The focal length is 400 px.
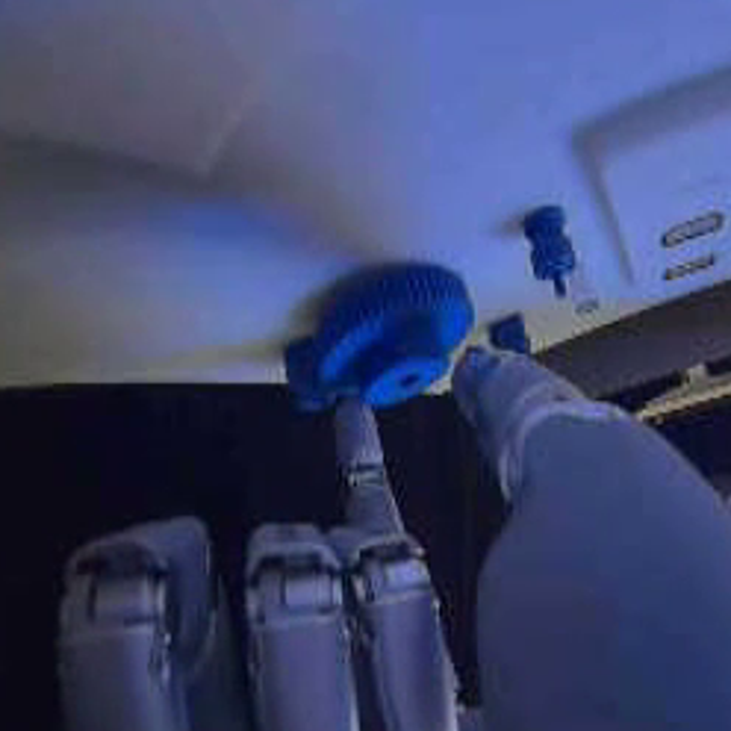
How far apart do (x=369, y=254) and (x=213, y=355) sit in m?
0.074

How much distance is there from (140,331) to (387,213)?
8.4 cm

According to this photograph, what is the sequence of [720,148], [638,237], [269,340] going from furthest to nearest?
[269,340]
[638,237]
[720,148]

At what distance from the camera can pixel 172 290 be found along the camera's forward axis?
110 mm

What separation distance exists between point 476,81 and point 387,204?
0.038m

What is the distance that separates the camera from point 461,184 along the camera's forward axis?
10.0cm

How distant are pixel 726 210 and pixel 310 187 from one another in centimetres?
13.1

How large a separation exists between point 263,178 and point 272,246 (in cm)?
2.5

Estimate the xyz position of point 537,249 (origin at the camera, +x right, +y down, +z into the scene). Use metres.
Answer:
(0.052, -0.031, 0.115)

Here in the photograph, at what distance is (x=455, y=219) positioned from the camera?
4.48 inches

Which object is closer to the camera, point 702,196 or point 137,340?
point 702,196

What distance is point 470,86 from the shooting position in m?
0.071

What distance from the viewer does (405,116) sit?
0.077m

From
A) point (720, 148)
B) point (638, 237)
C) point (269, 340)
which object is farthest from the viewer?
point (269, 340)

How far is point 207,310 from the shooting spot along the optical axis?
4.99 inches

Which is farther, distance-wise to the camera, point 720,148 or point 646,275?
point 646,275

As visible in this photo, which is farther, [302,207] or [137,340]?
[137,340]

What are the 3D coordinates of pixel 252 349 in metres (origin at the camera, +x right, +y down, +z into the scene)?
(-0.046, -0.006, 0.161)

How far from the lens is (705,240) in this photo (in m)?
0.114

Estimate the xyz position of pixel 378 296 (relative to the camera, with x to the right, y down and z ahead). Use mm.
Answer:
(4, -18, 130)

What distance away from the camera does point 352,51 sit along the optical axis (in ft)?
0.200

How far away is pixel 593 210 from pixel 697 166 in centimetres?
3.7

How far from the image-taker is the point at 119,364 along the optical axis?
0.454ft
